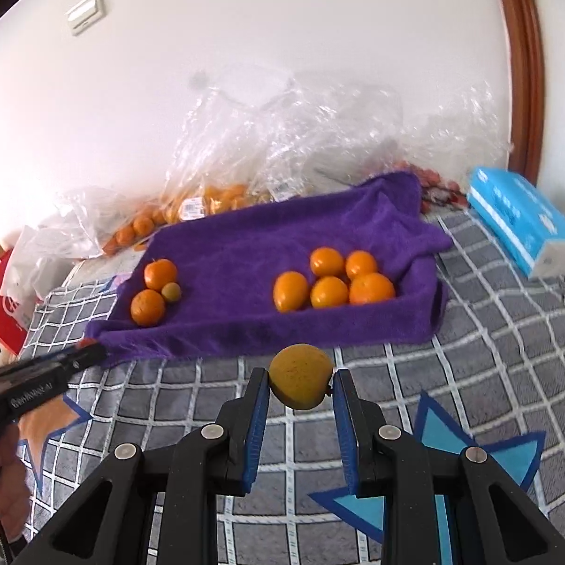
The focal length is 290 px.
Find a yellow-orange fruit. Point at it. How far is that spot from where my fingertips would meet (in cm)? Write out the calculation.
Where the fingertips would meet: at (303, 384), depth ≈ 12.9 cm
Yellow-orange fruit: at (301, 375), depth ≈ 10.9 cm
Forward = object depth − fingertip depth = 10.9 − 12.9 = -2.0 cm
Right of the fingertips ≈ -0.1 cm
Down from the fingertips ≈ -0.9 cm
Distance = √(forward² + right² + down²) = √((-2.0)² + (-0.1)² + (-0.9)²) = 2.2 cm
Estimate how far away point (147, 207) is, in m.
0.479
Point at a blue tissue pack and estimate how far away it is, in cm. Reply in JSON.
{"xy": [526, 222], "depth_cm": 22.4}
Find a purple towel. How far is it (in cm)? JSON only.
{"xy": [249, 238], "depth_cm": 38.0}
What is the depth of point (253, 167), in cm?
42.6
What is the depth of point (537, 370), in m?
0.176
